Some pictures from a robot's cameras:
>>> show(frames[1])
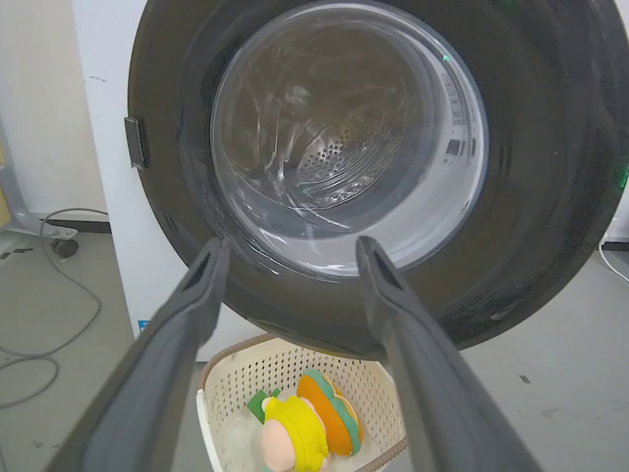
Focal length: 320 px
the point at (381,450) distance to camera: 20.2 inches
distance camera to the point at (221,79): 15.1 inches
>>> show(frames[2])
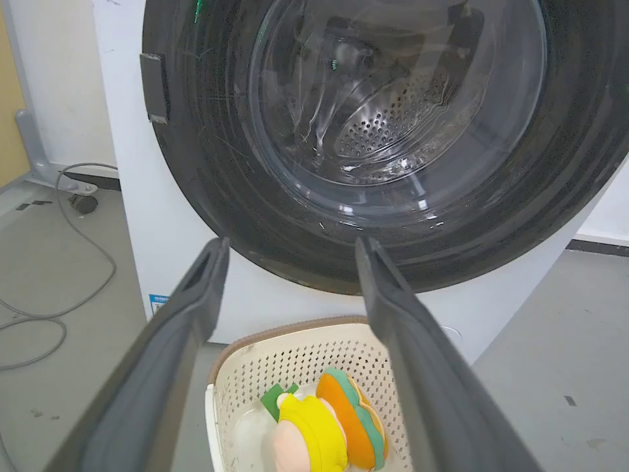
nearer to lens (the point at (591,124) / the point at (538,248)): The point at (591,124)
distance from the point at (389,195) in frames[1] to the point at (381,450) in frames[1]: 15.9 inches
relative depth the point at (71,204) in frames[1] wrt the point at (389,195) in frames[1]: 18.0 inches
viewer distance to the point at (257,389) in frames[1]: 22.7 inches
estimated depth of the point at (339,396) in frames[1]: 20.9 inches
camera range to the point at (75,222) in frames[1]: 39.4 inches
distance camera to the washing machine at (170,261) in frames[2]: 18.3 inches
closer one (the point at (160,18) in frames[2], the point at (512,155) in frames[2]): The point at (160,18) in frames[2]
